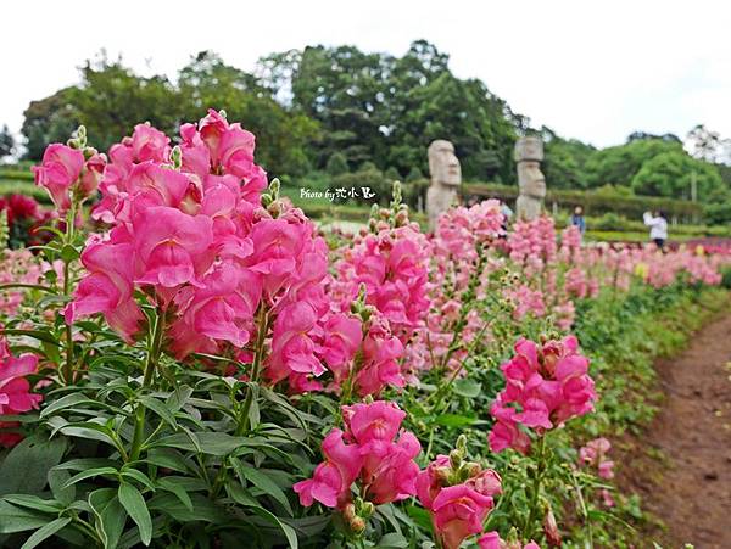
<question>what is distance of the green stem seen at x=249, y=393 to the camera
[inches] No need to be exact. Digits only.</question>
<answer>27</answer>
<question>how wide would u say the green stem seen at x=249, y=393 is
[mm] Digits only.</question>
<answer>7</answer>
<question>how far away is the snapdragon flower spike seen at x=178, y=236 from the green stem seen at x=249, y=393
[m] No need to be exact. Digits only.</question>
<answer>0.12</answer>
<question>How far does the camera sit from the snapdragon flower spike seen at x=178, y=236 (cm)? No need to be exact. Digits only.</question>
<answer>67</answer>
